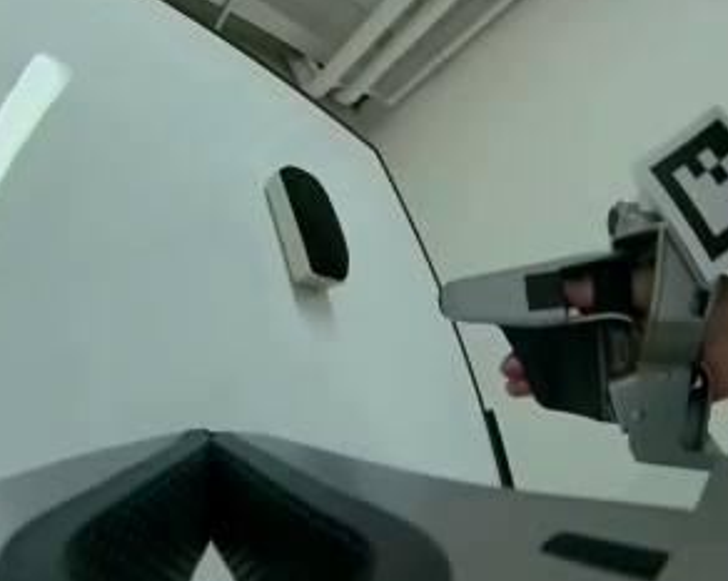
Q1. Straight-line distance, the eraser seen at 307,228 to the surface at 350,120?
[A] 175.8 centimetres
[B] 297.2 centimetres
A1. [A]

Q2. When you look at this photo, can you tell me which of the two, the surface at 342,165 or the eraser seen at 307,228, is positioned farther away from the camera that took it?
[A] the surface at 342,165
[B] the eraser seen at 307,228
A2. [A]

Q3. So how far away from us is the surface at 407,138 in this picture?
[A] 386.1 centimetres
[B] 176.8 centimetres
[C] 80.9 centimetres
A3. [B]

